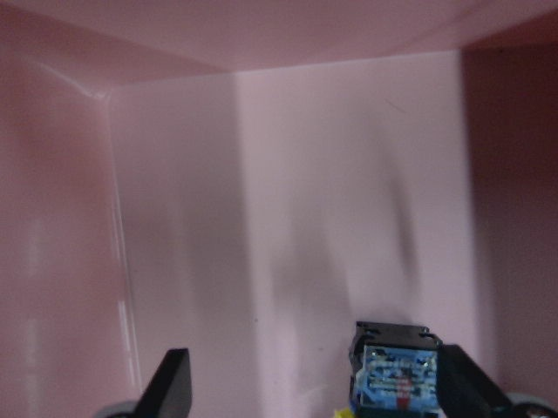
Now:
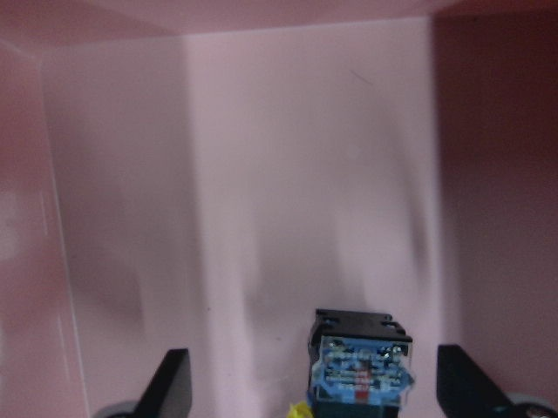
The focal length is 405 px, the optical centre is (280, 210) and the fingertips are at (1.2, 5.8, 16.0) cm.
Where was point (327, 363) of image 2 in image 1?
[370, 371]
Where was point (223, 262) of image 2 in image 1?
[269, 276]
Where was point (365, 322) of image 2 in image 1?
[405, 333]
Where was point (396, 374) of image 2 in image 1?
[435, 382]
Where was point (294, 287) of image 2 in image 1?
[335, 301]
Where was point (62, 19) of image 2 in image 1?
[128, 62]
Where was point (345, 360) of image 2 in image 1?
[387, 368]
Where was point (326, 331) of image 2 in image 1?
[368, 341]
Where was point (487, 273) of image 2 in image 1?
[519, 286]
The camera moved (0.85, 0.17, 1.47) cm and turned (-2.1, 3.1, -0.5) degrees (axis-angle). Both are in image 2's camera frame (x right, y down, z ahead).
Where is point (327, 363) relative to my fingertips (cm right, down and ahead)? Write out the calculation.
In image 1: (370, 371)
Lens distortion: small
With the camera's turn undone = (370, 371) rotated by (2.1, -3.1, 0.5) degrees = (345, 353)
Shift in x = 345 - 327 = 18 px
Pixels from centre = 345 - 280 = 65 px
Depth = (focal length * move right - pixels from centre * move ahead) / shift = (405 * 0.85 - 65 * 1.47) / 18 = (344.25 - 95.55) / 18 = 248.7 / 18 = 13.8 cm
Right of the camera = (x - centre x) * depth / focal length = (327 - 280) * 13.8 / 405 = 1.6 cm
Down from the camera = (y - centre y) * depth / focal length = (363 - 210) * 13.8 / 405 = 5.2 cm
Offset = (right, down, depth) - fingertips = (1.6, 5.2, 13.8) - (1.2, 5.8, 16.0) = (0.4, -0.6, -2.2) cm
If I closed now, would that point be between the fingertips? yes
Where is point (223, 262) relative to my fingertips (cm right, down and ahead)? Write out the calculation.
In image 1: (269, 276)
Lens distortion: small
With the camera's turn undone = (269, 276) rotated by (2.1, -3.1, 0.5) degrees = (247, 261)
Shift in x = 247 - 223 = 24 px
Pixels from centre = 247 - 280 = -33 px
Depth = (focal length * move right - pixels from centre * move ahead) / shift = (405 * 0.85 - (-33) * 1.47) / 24 = (344.25 - (-48.51)) / 24 = 392.76 / 24 = 16.4 cm
Right of the camera = (x - centre x) * depth / focal length = (223 - 280) * 16.4 / 405 = -2.3 cm
Down from the camera = (y - centre y) * depth / focal length = (262 - 210) * 16.4 / 405 = 2.1 cm
Offset = (right, down, depth) - fingertips = (-2.3, 2.1, 16.4) - (1.2, 5.8, 16.0) = (-3.5, -3.7, 0.4) cm
If I closed now, would that point be between the fingertips? no
